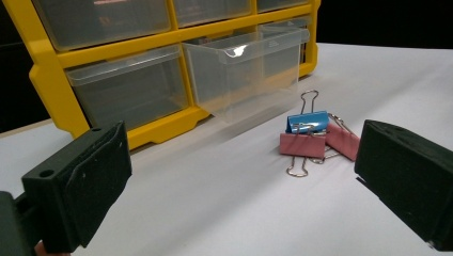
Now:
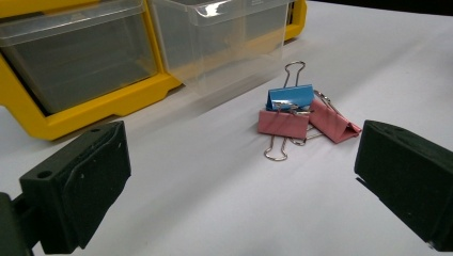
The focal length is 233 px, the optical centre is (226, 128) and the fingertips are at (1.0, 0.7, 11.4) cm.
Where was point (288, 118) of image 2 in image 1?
[306, 140]
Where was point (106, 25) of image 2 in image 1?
[147, 69]
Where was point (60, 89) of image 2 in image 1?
[109, 120]
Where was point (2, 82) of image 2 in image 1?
[71, 113]
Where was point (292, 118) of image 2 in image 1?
[310, 139]
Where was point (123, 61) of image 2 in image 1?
[158, 98]
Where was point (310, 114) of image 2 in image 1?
[326, 135]
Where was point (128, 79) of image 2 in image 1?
[163, 112]
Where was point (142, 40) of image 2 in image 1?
[176, 79]
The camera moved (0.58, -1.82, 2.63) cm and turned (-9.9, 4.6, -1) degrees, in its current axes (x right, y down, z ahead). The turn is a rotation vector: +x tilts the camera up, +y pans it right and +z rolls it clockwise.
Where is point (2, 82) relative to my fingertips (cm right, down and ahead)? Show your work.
Match in image 1: (71, 113)
Lens distortion: small
Corrected for the turn = (71, 113) rotated by (9.9, -4.6, 1) degrees = (38, 66)
Shift in x = 38 - 2 = 36 px
Pixels from centre = 38 - 226 = -188 px
Depth = (focal length * move right - pixels from centre * move ahead) / shift = (233 * 0.58 - (-188) * 2.63) / 36 = (135.14 - (-494.44)) / 36 = 629.58 / 36 = 17.5 cm
Right of the camera ≈ -17.0 cm
Down from the camera ≈ -3.5 cm
Offset = (right, down, depth) - fingertips = (-17.0, -3.5, 17.5) - (1.0, 0.7, 11.4) = (-18.0, -4.2, 6.1) cm
Would closing now pinch that exact spot? no
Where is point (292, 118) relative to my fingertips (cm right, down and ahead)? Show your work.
Match in image 1: (310, 139)
Lens distortion: small
Corrected for the turn = (310, 139) rotated by (9.9, -4.6, 1) degrees = (290, 100)
Shift in y = 100 - 118 = -18 px
Pixels from centre = 100 - 128 = -28 px
Depth = (focal length * move down - pixels from centre * move ahead) / shift = (233 * (-1.82) - (-28) * 2.63) / (-18) = (-424.06 - (-73.64)) / (-18) = -350.42 / (-18) = 19.5 cm
Right of the camera = (x - centre x) * depth / focal length = (292 - 226) * 19.5 / 233 = 5.5 cm
Down from the camera = (y - centre y) * depth / focal length = (118 - 128) * 19.5 / 233 = -0.8 cm
Offset = (right, down, depth) - fingertips = (5.5, -0.8, 19.5) - (1.0, 0.7, 11.4) = (4.5, -1.5, 8.1) cm
Would closing now pinch that exact spot? no
